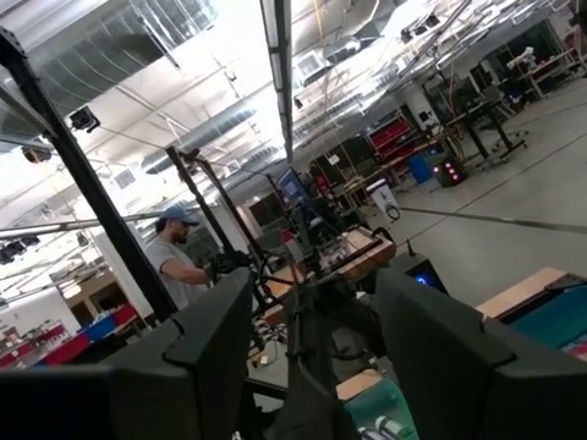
I'm trying to figure out how much farther back point (x=546, y=201) is than point (x=92, y=47). Any idea? Roughly is fine. -> 1.4 m
Compare point (x=582, y=165) with point (x=72, y=246): which one is closer to the camera? -> point (x=582, y=165)
Work out how far point (x=154, y=192) is from the camera's viewpoint. Roughly is fine. -> 5.4 m
What's the depth of point (x=42, y=40) in this frame? Roughly is fine. -> 2.1 m
What's the straight distance from point (x=92, y=47) over to point (x=154, y=192)? Roughly is fine. -> 3.2 m
Less than 4 m from the camera: is that where point (x=254, y=334) is? True or false? -> true
In the actual world, point (x=72, y=246) is how far from point (x=42, y=40)? Roughly is fine. -> 3.8 m
